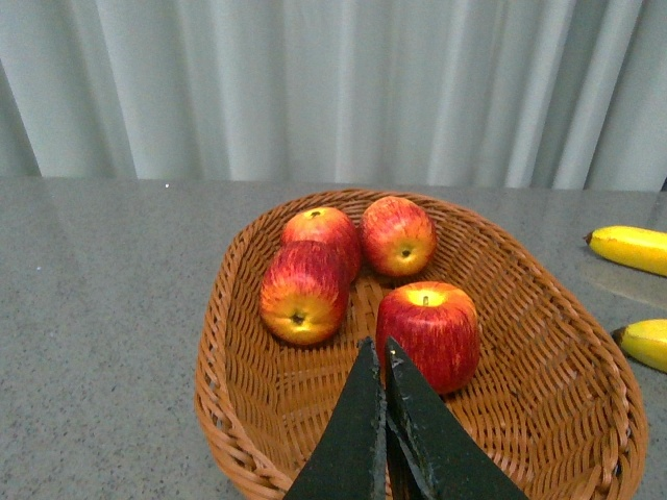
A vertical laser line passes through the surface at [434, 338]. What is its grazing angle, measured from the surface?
Around 26°
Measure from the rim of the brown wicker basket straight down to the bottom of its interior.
Around 58 mm
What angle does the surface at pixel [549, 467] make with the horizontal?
Around 63°
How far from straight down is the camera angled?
Around 60°
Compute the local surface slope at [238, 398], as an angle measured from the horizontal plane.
Around 62°
